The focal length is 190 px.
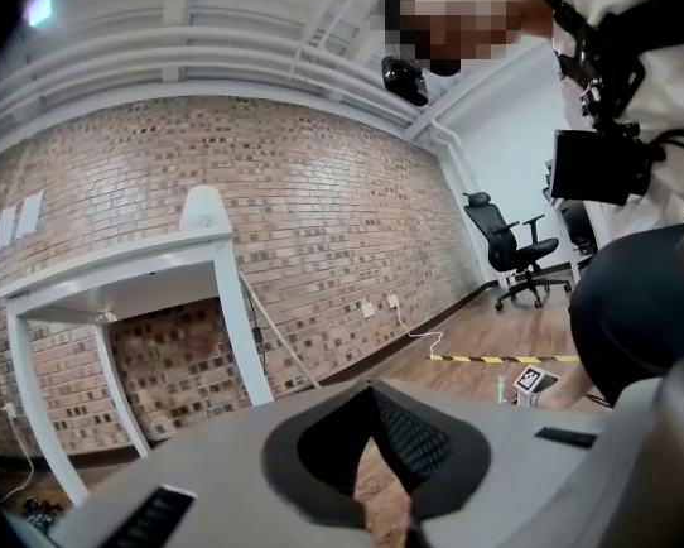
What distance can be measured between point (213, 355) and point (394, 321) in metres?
1.194

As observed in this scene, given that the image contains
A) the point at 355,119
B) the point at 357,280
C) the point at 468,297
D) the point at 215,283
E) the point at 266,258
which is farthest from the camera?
the point at 468,297

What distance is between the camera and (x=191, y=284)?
1.744ft

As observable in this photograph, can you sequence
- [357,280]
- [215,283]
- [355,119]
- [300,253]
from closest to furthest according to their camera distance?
[215,283] → [300,253] → [357,280] → [355,119]

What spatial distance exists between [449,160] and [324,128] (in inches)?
82.81

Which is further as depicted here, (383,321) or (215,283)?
(383,321)

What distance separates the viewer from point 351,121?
178.3 cm

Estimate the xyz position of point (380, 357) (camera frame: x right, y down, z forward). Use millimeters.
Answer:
(266, 587, 1230)

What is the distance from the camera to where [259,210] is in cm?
110.4

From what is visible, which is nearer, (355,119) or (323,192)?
(323,192)

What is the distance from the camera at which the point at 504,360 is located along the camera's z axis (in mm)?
650

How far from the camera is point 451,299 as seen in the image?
6.011ft

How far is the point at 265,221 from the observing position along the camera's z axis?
1.106 m

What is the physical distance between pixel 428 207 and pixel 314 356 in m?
1.990

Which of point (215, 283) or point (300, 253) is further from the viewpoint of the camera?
point (300, 253)

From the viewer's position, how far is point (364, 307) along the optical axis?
50.68 inches

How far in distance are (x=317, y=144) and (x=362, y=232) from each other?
868mm

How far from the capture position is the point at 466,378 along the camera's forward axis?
26.41 inches

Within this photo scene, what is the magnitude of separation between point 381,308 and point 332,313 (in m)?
0.402

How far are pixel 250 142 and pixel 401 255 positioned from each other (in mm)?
1491

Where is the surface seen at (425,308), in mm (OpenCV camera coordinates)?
(759, 310, 1598)

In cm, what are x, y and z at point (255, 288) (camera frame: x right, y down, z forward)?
(-47.1, 7.4, 98.8)

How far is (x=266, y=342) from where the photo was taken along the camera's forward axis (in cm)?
94.0
